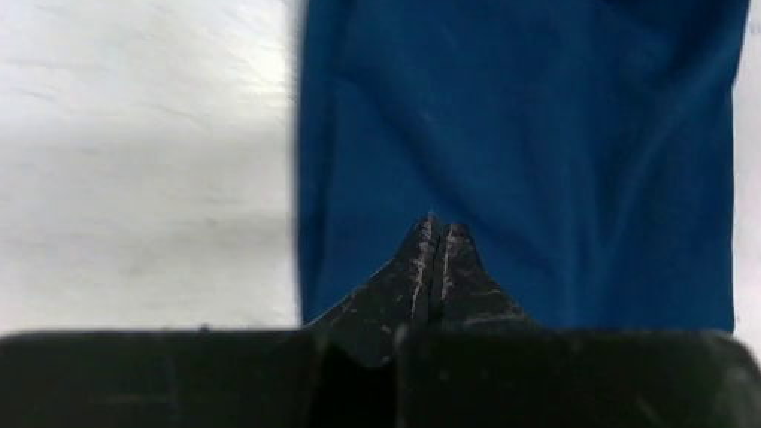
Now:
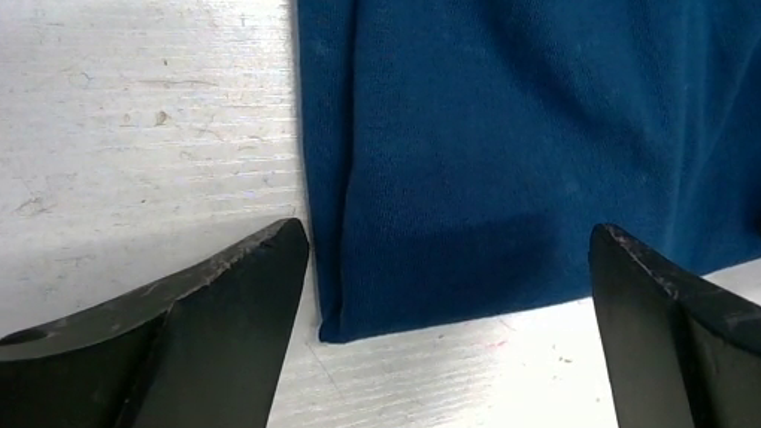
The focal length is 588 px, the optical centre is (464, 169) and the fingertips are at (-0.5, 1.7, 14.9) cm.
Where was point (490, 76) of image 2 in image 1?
[418, 201]
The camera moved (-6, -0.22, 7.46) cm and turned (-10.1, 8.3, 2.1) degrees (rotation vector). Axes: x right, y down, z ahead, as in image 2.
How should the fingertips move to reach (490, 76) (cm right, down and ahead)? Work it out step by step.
Same point in image 1: (418, 201)
Lens distortion: small
With the camera's turn undone = (418, 201) rotated by (10.1, -8.3, -2.1) degrees = (329, 100)
Disparity in x = 329 - 490 = -161 px
Pixels from centre = 329 - 464 = -135 px
Depth = (focal length * move right - pixels from centre * move ahead) / disparity = (588 * (-6) - (-135) * 7.46) / (-161) = (-3528 - (-1007.1)) / (-161) = -2520.9 / (-161) = 15.7 cm
Right of the camera = (x - centre x) * depth / focal length = (490 - 464) * 15.7 / 588 = 0.7 cm
Down from the camera = (y - centre y) * depth / focal length = (76 - 169) * 15.7 / 588 = -2.5 cm
Offset = (right, down, depth) - fingertips = (0.7, -2.5, 15.7) - (-0.5, 1.7, 14.9) = (1.2, -4.2, 0.8) cm
Is that point where the fingertips would close? no
